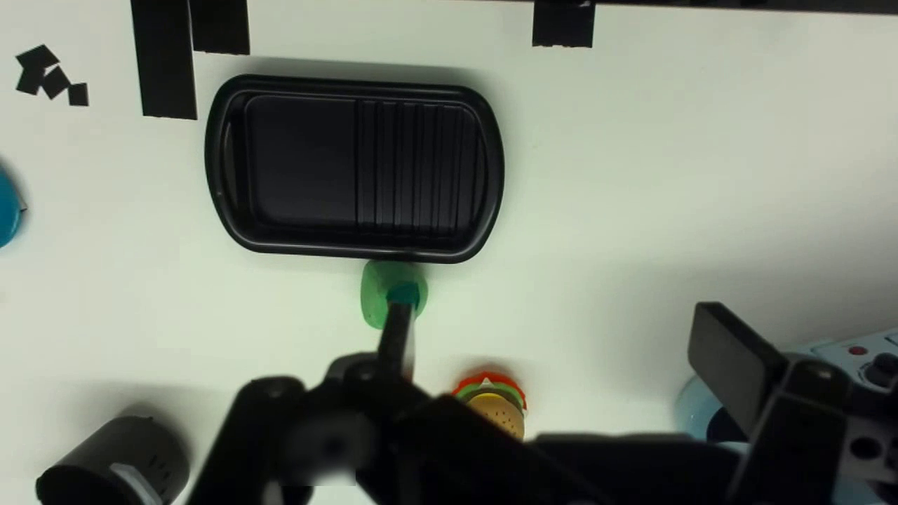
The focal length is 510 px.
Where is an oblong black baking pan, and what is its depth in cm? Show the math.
Pixel: (356, 165)
Edges: (206, 161), (503, 177)
Span in pixels = sqrt((503 - 206)**2 + (177 - 161)**2) = 297 px
Real span ~ 25.8 cm
Distance from the camera = focal length * real span / span in pixels = 510 * 25.8 / 297 = 44.3 cm
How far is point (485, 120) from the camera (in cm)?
42.3
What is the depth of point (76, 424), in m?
0.571
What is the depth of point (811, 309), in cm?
48.6
